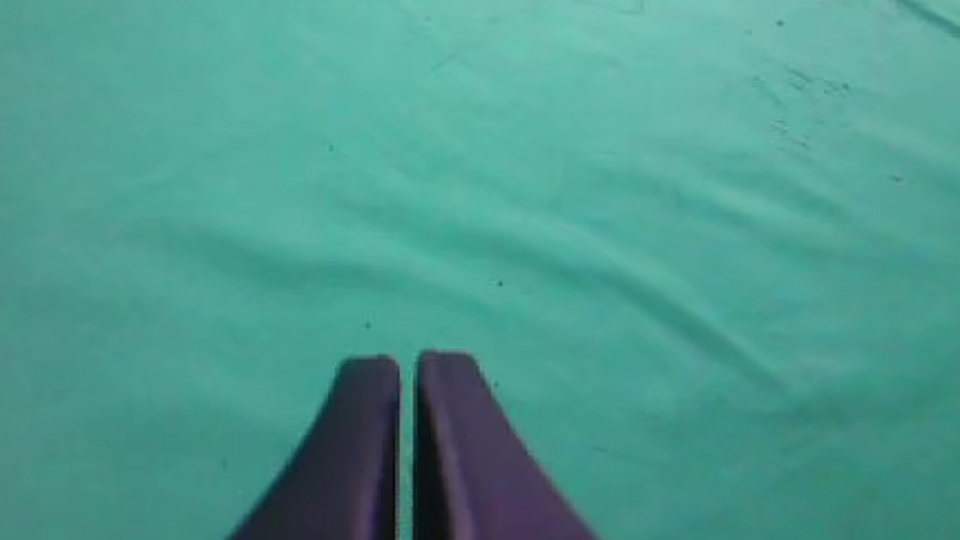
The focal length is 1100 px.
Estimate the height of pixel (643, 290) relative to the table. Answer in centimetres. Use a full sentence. Measured up from the table, pixel (643, 290) is at 0.0 centimetres.
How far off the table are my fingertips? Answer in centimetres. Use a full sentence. To bring its tips level with the table, the hand must descend 22.7 centimetres.
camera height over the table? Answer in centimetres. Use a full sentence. The camera is 34.0 centimetres above the table.
